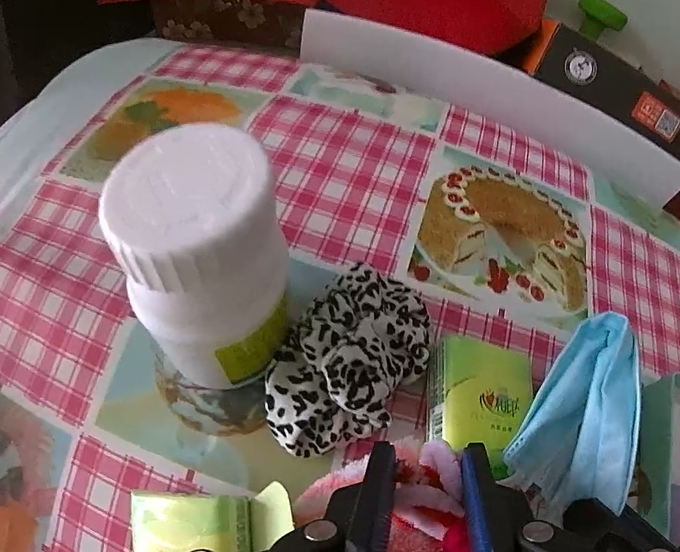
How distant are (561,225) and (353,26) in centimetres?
25.6

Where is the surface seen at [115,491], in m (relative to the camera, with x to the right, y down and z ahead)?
(-0.106, 0.087, 0.143)

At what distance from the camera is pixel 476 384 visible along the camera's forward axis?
0.510 feet

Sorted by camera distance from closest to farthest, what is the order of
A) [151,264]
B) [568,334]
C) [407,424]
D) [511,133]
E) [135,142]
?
[151,264]
[407,424]
[568,334]
[135,142]
[511,133]

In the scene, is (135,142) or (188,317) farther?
(135,142)

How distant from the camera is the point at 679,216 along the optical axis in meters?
0.35

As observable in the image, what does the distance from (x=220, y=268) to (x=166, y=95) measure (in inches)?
9.78

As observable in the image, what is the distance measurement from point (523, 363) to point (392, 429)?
6.8 cm

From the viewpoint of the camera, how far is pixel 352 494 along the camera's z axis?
0.297ft

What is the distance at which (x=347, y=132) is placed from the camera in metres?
0.27

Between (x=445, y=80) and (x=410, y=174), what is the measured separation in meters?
0.15

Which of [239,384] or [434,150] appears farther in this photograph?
[434,150]

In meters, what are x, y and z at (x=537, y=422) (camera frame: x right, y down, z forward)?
(0.068, 0.050, 0.123)

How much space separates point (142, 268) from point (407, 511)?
3.96 inches

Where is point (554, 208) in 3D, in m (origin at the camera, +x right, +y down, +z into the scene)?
(0.146, -0.052, 0.254)

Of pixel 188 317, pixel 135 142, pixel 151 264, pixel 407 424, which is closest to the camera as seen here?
pixel 151 264

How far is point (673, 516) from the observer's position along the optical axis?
0.13 m

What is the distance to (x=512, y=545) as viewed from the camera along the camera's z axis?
64 millimetres

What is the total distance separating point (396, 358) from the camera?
162 mm

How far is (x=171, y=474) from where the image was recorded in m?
0.15

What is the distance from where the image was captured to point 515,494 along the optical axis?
83mm

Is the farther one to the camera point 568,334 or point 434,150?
point 434,150

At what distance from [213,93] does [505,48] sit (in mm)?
248
